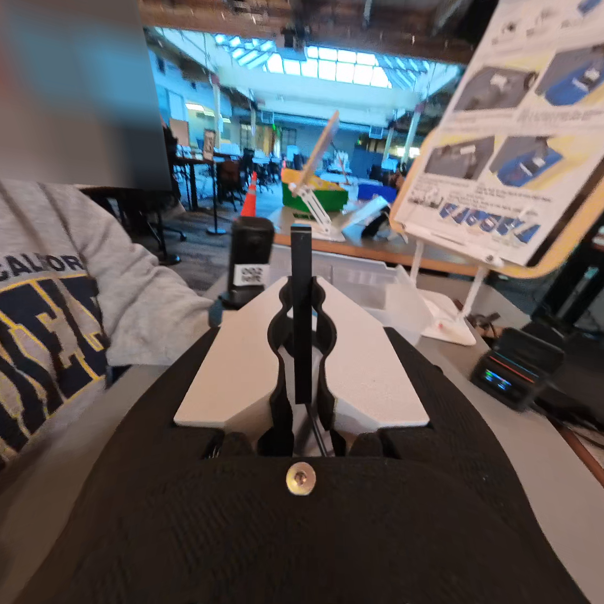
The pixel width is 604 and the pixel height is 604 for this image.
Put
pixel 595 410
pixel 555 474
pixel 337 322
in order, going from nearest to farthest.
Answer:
pixel 337 322 < pixel 555 474 < pixel 595 410

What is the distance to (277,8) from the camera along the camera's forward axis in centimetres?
413.2

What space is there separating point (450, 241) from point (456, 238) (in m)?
0.012

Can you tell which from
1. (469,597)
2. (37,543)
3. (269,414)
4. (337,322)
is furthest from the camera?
(37,543)

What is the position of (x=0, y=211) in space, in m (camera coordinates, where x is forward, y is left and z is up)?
(0.272, 0.317, 0.096)

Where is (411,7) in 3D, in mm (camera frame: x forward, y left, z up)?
(4030, -1747, 4679)

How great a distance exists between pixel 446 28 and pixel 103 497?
649.3 centimetres

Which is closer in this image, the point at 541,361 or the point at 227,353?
the point at 227,353

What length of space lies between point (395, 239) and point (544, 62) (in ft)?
1.889

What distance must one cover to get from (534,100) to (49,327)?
763mm

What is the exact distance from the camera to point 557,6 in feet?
1.294

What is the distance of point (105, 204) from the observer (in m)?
2.098

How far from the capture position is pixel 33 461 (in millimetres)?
243

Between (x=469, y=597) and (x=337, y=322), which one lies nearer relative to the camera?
(x=469, y=597)

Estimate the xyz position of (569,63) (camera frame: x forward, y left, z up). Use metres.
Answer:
(0.379, -0.402, 0.358)

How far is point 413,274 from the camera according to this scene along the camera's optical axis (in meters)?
0.626

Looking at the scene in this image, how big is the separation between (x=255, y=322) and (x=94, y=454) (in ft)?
0.908

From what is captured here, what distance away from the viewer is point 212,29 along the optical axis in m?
4.414

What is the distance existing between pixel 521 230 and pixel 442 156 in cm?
23.1

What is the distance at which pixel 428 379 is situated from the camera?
7.5 centimetres

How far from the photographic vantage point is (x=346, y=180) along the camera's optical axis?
229.1 centimetres

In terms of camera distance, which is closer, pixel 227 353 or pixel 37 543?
pixel 227 353

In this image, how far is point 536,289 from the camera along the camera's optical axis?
2837 mm
